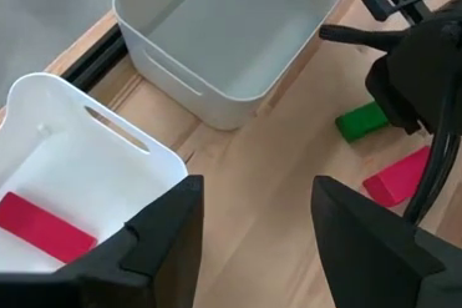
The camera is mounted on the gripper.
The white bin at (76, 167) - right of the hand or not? nope
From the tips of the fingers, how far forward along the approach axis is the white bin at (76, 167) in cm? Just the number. 19.8
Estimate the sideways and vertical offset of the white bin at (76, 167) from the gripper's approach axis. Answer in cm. 13.4 left / 8.8 down
